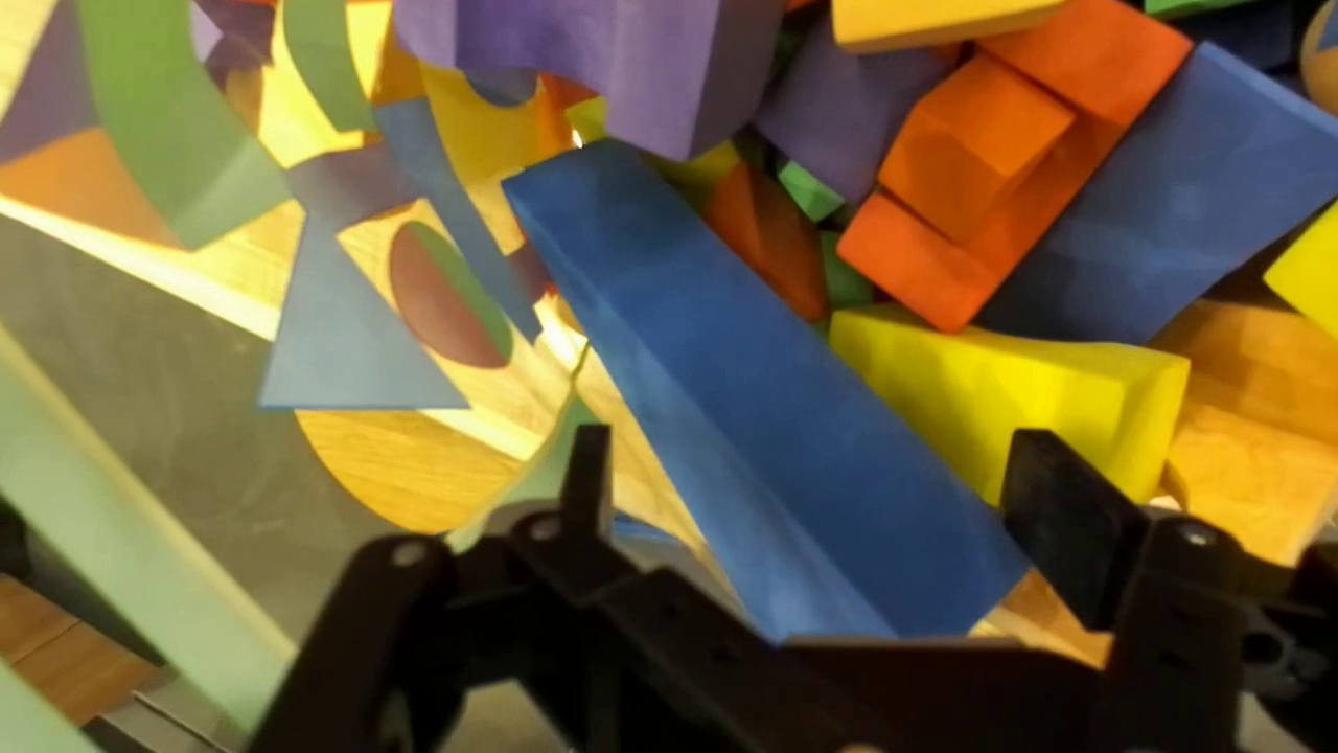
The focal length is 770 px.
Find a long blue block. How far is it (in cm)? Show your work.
Location: (773, 388)
Opposite edges: (667, 473), (814, 331)
Span in pixels = √((814 - 667)² + (473 - 331)²) = 204 px
Actual span ≈ 5.0 cm
Distance = focal length × actual span / span in pixels = 770 × 5.0 / 204 = 18.9 cm
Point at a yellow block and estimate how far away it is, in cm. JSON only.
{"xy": [1014, 397], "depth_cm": 17.3}
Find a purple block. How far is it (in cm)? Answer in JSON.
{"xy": [679, 72], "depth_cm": 15.5}
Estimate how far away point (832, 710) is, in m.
0.073
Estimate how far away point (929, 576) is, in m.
0.154
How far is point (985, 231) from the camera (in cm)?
18.0
